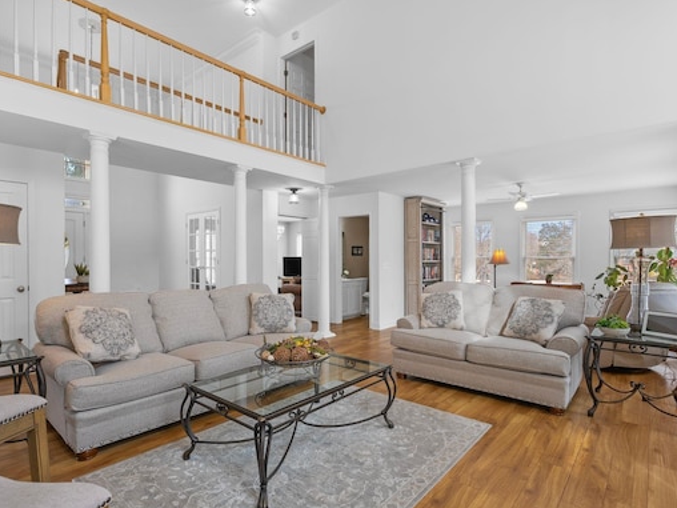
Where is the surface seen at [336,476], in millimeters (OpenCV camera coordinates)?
(-14, 1268, 2172)

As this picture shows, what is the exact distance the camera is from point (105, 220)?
12.5 feet

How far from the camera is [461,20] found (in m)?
4.60

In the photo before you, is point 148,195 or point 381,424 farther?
point 148,195

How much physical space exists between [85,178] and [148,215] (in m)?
1.34

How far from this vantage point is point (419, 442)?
8.58 feet

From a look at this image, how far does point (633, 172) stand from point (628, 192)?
184 centimetres

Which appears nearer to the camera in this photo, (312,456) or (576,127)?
(312,456)

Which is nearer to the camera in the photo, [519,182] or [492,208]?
[519,182]

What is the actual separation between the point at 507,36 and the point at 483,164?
141 cm

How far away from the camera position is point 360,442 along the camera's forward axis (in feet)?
8.50

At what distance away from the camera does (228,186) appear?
6595 millimetres

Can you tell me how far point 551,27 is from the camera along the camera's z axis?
13.2 ft

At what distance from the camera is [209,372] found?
2939 millimetres

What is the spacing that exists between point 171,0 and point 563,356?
6636 millimetres

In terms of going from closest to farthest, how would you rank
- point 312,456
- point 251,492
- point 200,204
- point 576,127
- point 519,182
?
point 251,492
point 312,456
point 576,127
point 519,182
point 200,204

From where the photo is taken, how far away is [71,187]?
7166 mm

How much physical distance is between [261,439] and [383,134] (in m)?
4.37

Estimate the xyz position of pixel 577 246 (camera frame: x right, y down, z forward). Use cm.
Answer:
(459, -15, 755)

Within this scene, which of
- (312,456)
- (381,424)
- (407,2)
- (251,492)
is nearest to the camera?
(251,492)

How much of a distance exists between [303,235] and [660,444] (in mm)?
6248

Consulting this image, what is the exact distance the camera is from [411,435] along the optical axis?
271 centimetres

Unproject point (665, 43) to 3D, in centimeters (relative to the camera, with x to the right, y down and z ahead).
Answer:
(283, -182, 346)
